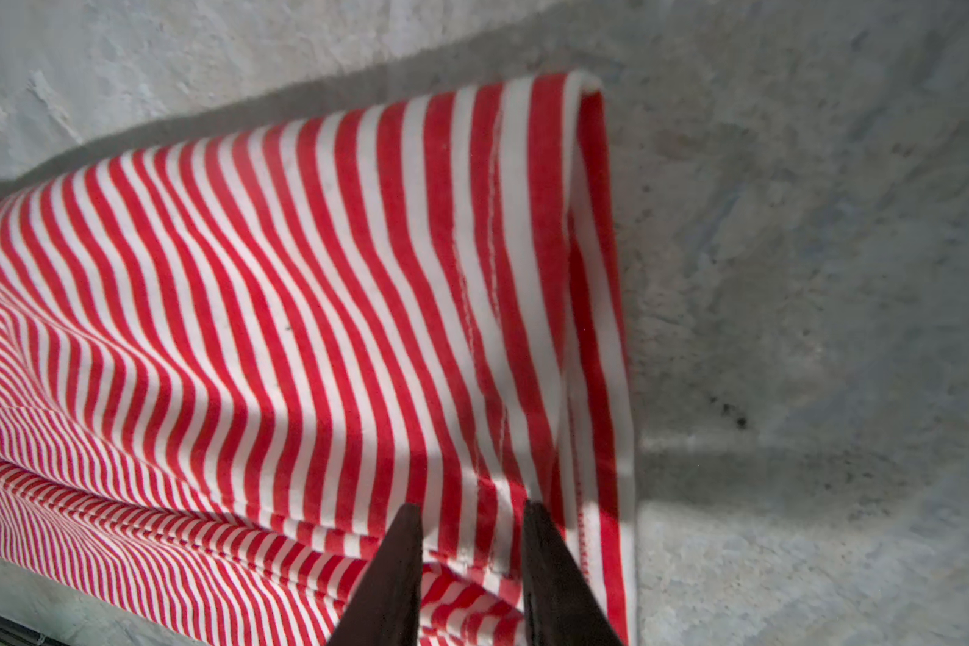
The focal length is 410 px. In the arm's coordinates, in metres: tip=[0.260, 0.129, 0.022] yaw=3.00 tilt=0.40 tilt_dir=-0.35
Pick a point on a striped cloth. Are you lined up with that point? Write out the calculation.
Striped cloth: at (248, 338)
Where the gripper would land: (471, 503)
Offset right in the picture ≈ -0.064 m
Offset up in the picture ≈ 0.029 m
Picture right, in the arm's axes = (cos(yaw), sin(yaw)) = (cos(3.00), sin(3.00)) = (-0.990, 0.141)
Picture up, in the arm's axes = (-sin(yaw), cos(yaw)) = (-0.141, -0.990)
Move = offset right × picture right + offset up × picture up = -0.064 × (-0.990, 0.141) + 0.029 × (-0.141, -0.990) = (0.059, -0.038) m
Goal = tip + move = (0.260, 0.129) + (0.059, -0.038) = (0.319, 0.091) m
Length of the move = √(0.059² + (-0.038)²) = 0.070 m
Lined up (within 0.02 m)? 0.070 ≥ 0.02, so no
